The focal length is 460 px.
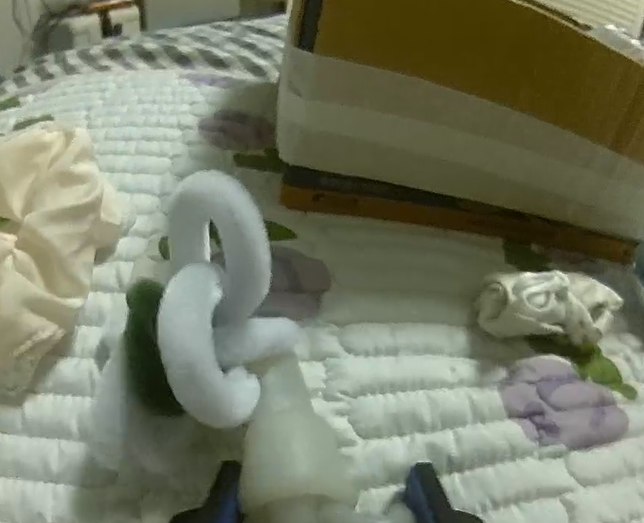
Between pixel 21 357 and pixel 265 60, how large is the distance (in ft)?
0.98

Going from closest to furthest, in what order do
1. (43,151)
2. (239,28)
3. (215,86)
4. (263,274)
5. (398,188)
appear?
(263,274) → (43,151) → (398,188) → (215,86) → (239,28)

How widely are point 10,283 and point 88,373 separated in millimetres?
37

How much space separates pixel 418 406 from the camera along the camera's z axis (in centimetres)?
12.5

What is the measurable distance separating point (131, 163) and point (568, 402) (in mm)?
208

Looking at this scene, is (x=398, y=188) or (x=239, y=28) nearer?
(x=398, y=188)

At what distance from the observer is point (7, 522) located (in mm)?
87

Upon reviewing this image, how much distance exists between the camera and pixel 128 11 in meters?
1.30

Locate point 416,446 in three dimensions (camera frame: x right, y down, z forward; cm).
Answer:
(2.6, 4.9, 11.4)

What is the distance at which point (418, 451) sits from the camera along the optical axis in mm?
113

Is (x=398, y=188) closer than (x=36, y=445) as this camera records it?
No

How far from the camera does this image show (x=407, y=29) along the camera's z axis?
14.1 cm

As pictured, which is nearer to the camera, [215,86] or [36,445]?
[36,445]

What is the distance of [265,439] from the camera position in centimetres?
9.9

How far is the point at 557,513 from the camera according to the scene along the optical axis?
0.317ft

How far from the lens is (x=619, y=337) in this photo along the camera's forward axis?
0.16 m

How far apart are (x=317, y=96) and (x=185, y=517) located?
0.457 ft

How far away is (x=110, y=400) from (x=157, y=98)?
213mm

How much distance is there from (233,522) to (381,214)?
0.14 meters

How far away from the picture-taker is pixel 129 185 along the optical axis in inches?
7.54

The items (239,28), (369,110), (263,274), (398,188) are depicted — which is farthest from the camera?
(239,28)

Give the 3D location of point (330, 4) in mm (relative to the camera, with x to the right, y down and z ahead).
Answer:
(3, -87, 137)

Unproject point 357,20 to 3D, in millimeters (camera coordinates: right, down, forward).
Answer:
(11, -83, 140)
